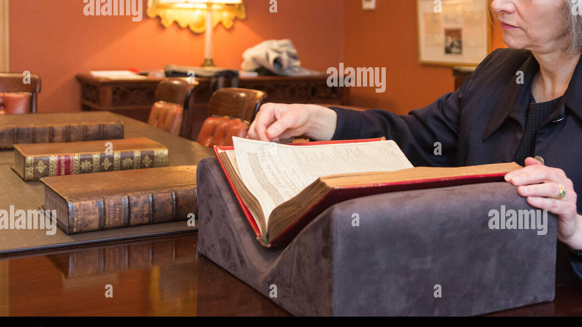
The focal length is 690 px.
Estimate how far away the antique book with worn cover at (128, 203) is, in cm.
121.3
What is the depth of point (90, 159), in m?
1.65
